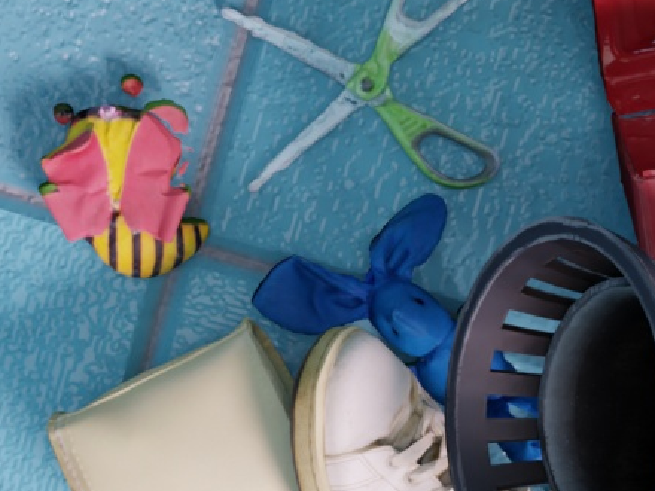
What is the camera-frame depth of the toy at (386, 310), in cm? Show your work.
Edge pixels: (424, 194), (526, 417)
True span across the line of sight ~ 13.0 cm
Span in pixels = sqrt((526 - 424)**2 + (417 - 194)**2) = 245 px
Focal length ~ 1370 px
Depth = focal length * true span / span in pixels = 1370 * 13.0 / 245 = 72.7 cm
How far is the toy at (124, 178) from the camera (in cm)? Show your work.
Edge pixels: (126, 106), (126, 276)
True span across the line of sight ~ 8.9 cm
Span in pixels = 276 - 106 = 170 px
Depth = focal length * true span / span in pixels = 1370 * 8.9 / 170 = 71.7 cm
